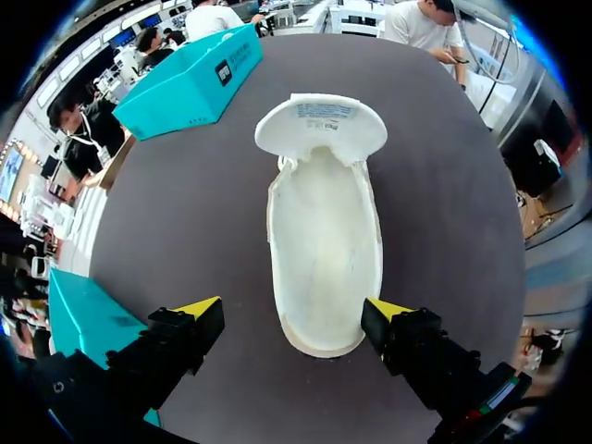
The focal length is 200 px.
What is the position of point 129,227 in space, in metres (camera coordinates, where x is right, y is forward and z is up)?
(-0.334, 0.295, -0.001)

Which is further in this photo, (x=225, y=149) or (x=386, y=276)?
(x=225, y=149)

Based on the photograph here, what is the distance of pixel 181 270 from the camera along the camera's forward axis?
0.248 meters

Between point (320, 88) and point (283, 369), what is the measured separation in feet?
1.611

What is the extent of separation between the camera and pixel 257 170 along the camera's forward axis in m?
0.282

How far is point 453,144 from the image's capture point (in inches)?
9.90

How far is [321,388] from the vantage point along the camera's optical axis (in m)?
0.174

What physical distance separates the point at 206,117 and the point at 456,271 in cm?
50.4

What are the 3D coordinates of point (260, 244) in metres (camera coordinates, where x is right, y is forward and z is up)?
(-0.042, 0.243, -0.023)

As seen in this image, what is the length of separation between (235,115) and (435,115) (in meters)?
0.419

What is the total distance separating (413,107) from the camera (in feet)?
0.954

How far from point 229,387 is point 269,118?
0.977ft

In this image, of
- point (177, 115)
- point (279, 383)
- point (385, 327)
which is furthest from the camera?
point (177, 115)

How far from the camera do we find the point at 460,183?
0.227 meters

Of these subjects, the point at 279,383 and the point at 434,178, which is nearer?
the point at 279,383

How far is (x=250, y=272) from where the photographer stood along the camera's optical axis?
234 mm

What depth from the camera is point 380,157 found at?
0.260m
